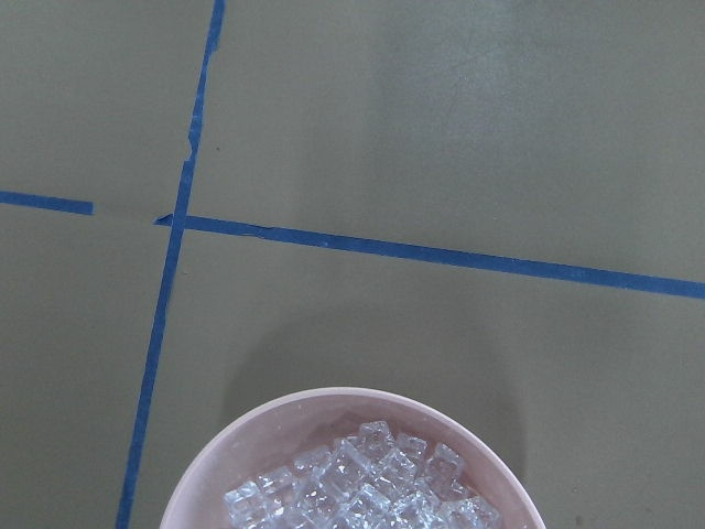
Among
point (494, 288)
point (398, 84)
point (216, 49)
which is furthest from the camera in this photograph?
point (216, 49)

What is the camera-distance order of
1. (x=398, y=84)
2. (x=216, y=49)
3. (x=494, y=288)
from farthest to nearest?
(x=216, y=49) > (x=398, y=84) > (x=494, y=288)

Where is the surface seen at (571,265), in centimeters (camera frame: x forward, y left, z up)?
(33.5, -14.3, -0.1)

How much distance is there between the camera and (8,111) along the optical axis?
415mm

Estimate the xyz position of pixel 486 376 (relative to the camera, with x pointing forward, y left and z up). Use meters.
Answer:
(0.336, -0.087, -0.075)

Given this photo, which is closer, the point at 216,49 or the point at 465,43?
the point at 465,43

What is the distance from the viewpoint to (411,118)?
36.2 centimetres

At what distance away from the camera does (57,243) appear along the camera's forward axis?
15.56 inches

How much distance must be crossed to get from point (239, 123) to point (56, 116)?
0.510 feet

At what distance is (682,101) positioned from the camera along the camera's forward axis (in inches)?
13.18

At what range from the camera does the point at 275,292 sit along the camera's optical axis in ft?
1.19

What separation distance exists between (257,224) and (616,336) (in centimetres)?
25.4

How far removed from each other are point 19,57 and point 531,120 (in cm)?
41.1

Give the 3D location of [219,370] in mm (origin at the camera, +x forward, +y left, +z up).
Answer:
(364, 96, -77)

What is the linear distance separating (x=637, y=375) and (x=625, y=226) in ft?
0.31

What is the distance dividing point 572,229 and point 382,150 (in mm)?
139

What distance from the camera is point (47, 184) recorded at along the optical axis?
402 mm

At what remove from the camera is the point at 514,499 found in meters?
0.25

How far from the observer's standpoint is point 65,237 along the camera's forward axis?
395 millimetres

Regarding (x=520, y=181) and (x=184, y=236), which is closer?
(x=520, y=181)

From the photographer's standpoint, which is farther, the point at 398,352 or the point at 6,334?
the point at 6,334

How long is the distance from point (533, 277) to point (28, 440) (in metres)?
0.39

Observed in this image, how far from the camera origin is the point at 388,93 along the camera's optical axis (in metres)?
0.37
